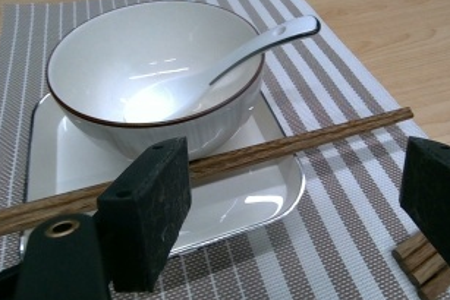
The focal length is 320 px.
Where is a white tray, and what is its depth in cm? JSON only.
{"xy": [244, 199], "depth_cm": 19.5}
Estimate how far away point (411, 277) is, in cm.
16.8
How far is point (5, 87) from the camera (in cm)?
25.0
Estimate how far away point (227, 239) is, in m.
0.181
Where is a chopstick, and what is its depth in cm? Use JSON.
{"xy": [18, 217], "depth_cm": 15.6}
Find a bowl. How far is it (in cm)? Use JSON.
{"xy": [150, 41], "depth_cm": 21.3}
